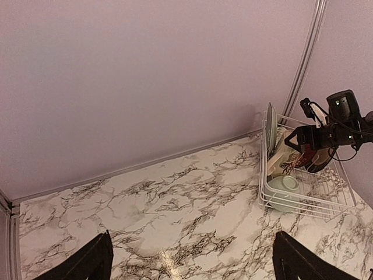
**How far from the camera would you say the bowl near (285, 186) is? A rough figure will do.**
48 cm

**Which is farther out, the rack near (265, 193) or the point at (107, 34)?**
The rack near (265, 193)

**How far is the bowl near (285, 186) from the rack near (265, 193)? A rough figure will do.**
6 cm

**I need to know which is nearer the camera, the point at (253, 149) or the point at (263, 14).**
The point at (263, 14)

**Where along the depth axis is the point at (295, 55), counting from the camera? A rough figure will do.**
68 cm

